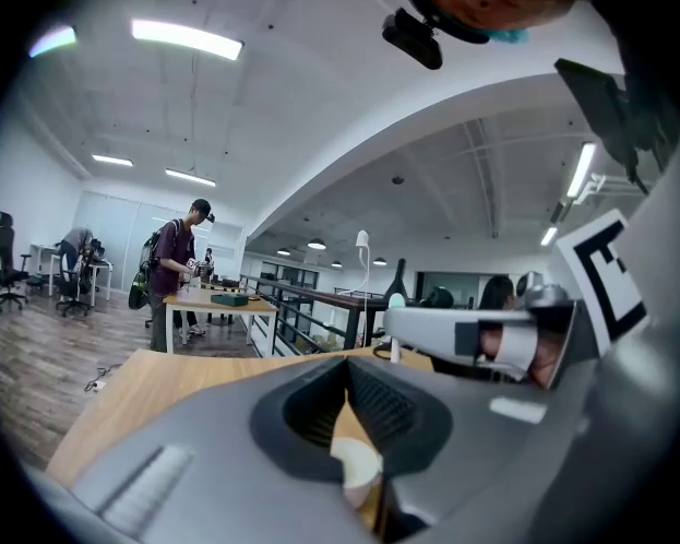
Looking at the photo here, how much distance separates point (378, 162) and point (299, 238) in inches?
146.71

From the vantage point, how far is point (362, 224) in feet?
16.608

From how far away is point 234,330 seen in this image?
2402mm

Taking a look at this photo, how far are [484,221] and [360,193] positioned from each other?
3.458m

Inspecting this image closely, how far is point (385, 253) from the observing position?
5.579 metres

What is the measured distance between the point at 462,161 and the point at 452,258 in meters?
3.122

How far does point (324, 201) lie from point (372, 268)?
282.7 cm

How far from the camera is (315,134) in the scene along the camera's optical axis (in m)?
2.246

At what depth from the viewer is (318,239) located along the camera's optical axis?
166.54 inches

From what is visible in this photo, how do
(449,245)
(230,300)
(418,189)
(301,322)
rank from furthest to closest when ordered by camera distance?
(301,322), (449,245), (418,189), (230,300)

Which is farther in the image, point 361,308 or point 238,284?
point 238,284

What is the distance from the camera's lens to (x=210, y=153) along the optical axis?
2556mm

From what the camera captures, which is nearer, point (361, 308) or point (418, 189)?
point (361, 308)

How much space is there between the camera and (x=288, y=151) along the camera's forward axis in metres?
2.649

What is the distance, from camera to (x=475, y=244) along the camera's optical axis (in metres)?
4.173

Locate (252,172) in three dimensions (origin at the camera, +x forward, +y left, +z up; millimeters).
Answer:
(3244, 2026, 2330)

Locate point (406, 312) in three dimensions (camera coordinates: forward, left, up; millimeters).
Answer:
(112, -48, -29)

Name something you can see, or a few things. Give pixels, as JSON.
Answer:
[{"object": "person", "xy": [177, 262]}]
